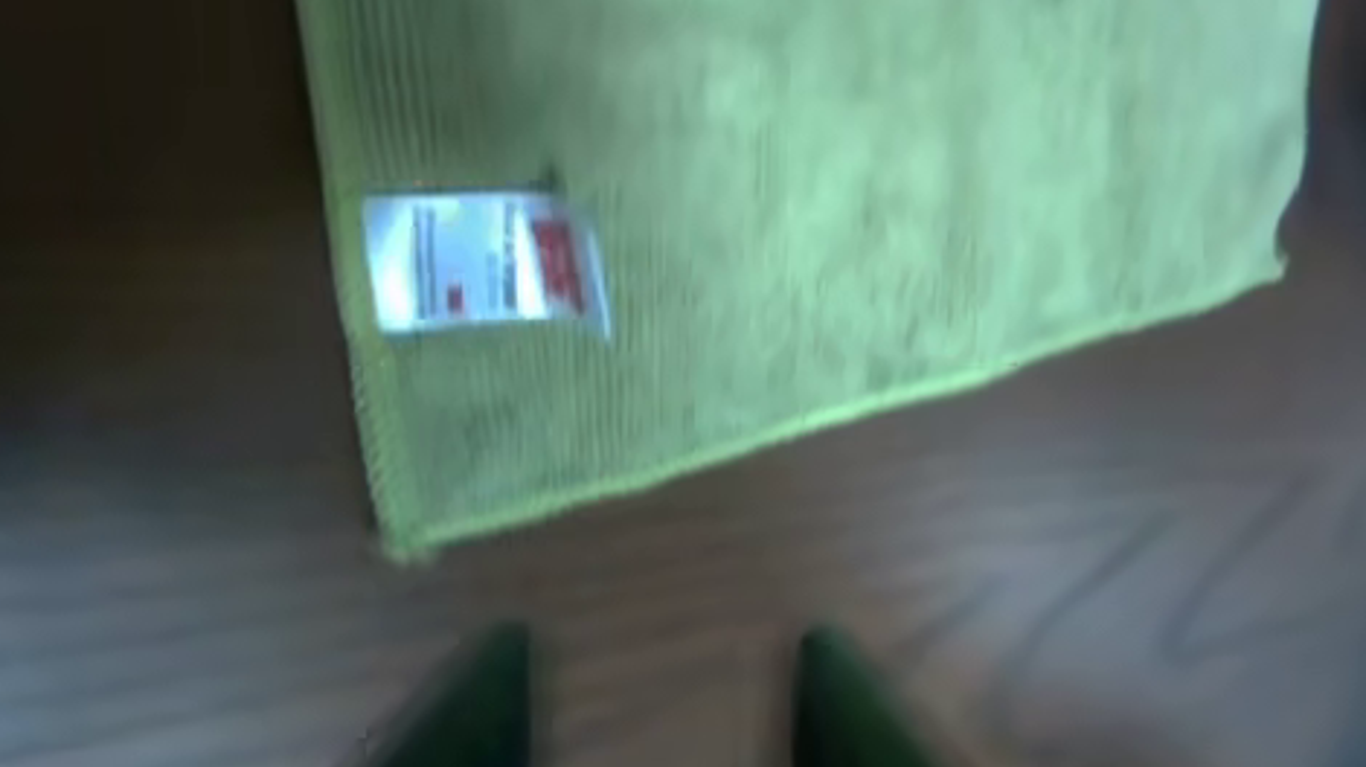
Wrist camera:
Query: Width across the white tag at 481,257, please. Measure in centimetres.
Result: 2.1 centimetres or so.
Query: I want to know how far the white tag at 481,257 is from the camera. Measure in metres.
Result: Roughly 0.154 metres from the viewpoint.
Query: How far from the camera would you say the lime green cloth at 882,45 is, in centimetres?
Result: Around 19.6 centimetres.
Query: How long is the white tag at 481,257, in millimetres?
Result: It's 40 millimetres long.
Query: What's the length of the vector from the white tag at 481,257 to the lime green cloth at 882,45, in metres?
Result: 0.098 metres
